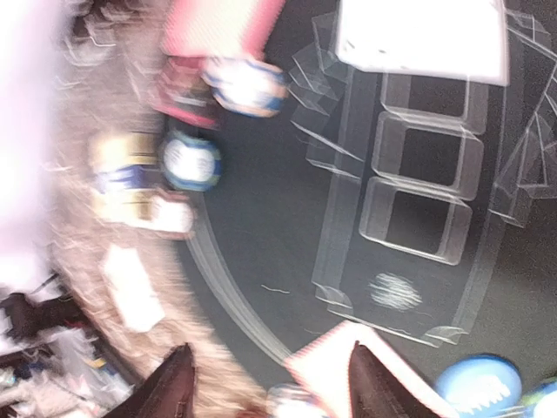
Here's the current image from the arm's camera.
The estimated depth of the surface at (x=185, y=140) from the camera is 23 cm.
The distance from the camera to the surface at (x=371, y=63) is 15 cm.
The distance between the lens and the surface at (x=410, y=237) is 15 cm.
The estimated distance from the surface at (x=198, y=219) to the surface at (x=371, y=63) is 17 cm.
Relative to the camera, the surface at (x=398, y=175) sits at a depth of 15 cm.
The photo places the surface at (x=322, y=331) at a depth of 18 cm.
The surface at (x=198, y=219) is farther from the camera than the surface at (x=290, y=171) by 5 cm.
